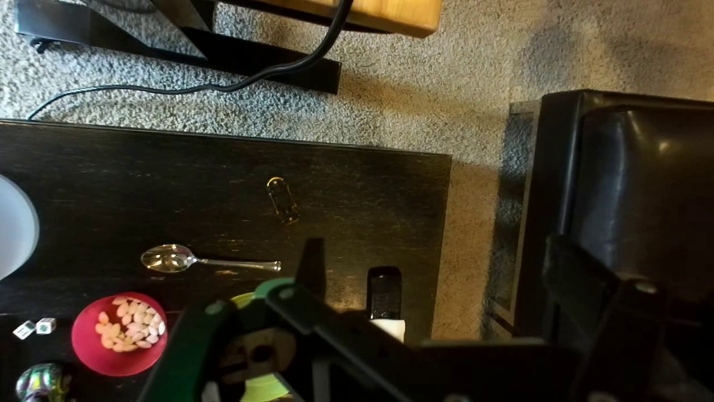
The estimated distance from the spot at pixel [223, 166] to the desk located at [362, 195] is twenty-two centimetres.
In the real scene, the spot at pixel [127, 364] and the spot at pixel [164, 42] are separated by fifty-three centimetres, point to point.
Between the spot at pixel [679, 119] and the spot at pixel [127, 364], the greater distance from the camera belongs to the spot at pixel [679, 119].
The desk located at [362, 195] has a depth from the camera of sixty-five centimetres.
Of the spot at pixel [630, 282] and the spot at pixel [574, 119], the shallower in depth is the spot at pixel [630, 282].
In terms of distance to the camera, between the spot at pixel [164, 42] and the spot at pixel [223, 166] the larger belongs to the spot at pixel [164, 42].
